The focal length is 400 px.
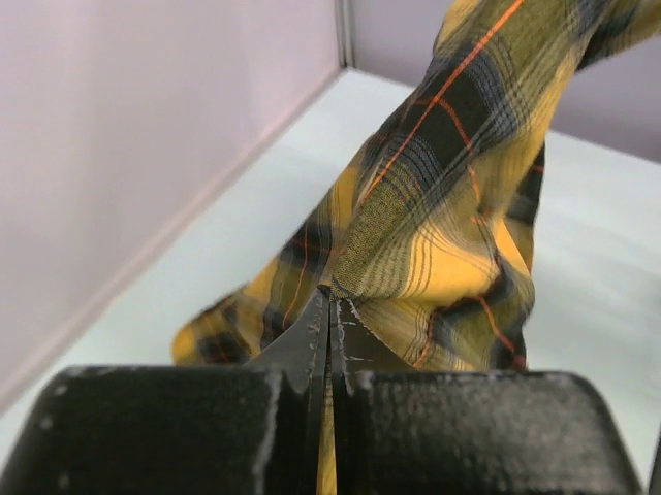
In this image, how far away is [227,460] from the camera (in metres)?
0.029

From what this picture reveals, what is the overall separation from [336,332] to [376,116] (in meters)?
0.753

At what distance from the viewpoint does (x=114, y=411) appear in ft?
0.103

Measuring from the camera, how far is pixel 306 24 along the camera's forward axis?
0.745 m

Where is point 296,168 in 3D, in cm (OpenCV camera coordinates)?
(-6.1, -14.6, 73.0)

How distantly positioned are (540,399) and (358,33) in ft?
3.132

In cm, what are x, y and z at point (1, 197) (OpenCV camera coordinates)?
(-36.4, -5.6, 43.8)

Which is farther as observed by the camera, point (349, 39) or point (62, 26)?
point (349, 39)

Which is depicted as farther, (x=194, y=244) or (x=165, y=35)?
(x=194, y=244)

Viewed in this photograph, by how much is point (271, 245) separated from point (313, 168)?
0.178m

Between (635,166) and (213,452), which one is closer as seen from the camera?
(213,452)

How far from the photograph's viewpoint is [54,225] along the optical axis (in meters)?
0.503

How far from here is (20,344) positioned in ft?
1.749

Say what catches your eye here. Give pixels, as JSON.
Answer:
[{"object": "woven fabric", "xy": [444, 206]}]

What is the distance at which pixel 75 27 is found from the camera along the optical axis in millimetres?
428

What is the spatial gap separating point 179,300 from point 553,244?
1.851 feet

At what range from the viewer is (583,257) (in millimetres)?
571

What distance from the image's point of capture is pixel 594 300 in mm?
533
